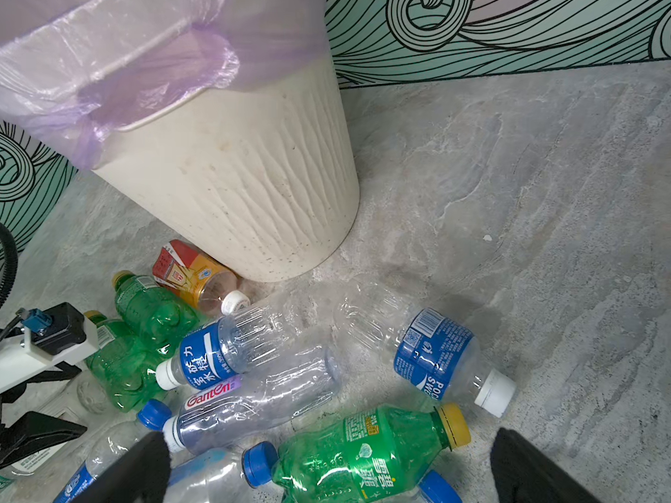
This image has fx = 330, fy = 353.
Carrying the orange-red labelled bottle at (187, 273) to the green yellow-capped bottle at (358, 460) means a horizontal move to the right in the frame.
In this shot, the vertical image direction of the green yellow-capped bottle at (358, 460) with respect to the orange-red labelled bottle at (187, 273) is down.
The depth of the orange-red labelled bottle at (187, 273) relative to the green yellow-capped bottle at (358, 460), from the camera's perspective: farther.
